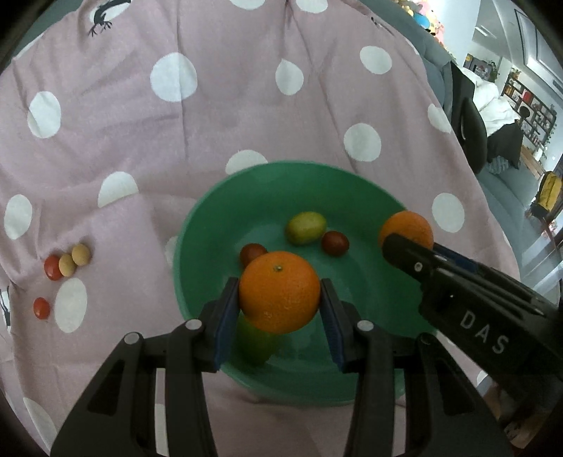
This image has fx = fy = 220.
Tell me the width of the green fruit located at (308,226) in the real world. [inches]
1.3
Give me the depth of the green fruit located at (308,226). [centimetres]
22.1
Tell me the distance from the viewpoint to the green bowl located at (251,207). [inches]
8.4
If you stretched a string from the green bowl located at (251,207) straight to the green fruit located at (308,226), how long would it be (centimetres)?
6.1
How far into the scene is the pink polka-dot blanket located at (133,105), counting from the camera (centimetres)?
19.6
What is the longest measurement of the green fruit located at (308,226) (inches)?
1.8
